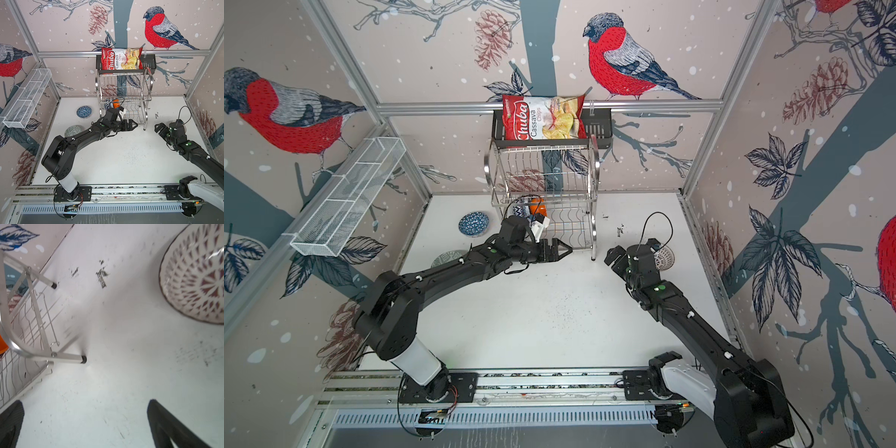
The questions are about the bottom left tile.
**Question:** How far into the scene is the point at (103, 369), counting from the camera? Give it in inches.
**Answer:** That's 9.2 in.

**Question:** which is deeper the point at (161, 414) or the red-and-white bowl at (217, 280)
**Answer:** Probably the red-and-white bowl at (217, 280).

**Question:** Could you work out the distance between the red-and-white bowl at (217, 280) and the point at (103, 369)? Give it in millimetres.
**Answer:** They're about 192 mm apart.

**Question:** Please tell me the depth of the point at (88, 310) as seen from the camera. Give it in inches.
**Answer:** I'd estimate 10.7 in.

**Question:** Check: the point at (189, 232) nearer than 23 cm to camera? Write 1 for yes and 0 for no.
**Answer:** 1

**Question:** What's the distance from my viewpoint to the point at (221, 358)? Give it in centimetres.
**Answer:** The point at (221, 358) sits about 17.6 cm away.

